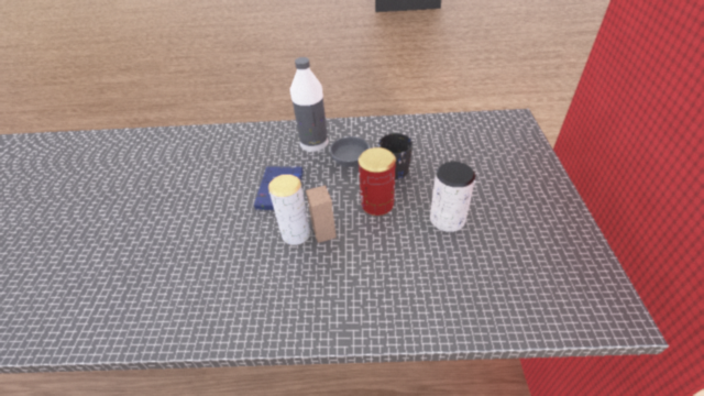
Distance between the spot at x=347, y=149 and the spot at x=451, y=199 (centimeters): 33
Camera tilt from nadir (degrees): 45
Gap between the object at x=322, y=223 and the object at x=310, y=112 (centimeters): 23
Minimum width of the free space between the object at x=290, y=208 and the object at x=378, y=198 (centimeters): 11
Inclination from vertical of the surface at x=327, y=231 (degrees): 0
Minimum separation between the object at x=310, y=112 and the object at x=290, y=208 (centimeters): 23
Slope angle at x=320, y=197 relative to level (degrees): 2
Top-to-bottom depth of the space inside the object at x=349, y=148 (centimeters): 2
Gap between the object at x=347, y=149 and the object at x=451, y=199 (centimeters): 20
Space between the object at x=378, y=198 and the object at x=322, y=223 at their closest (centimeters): 7
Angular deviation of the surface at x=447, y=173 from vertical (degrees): 89
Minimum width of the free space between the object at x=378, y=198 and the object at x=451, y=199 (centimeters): 7
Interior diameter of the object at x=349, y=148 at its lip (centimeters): 8
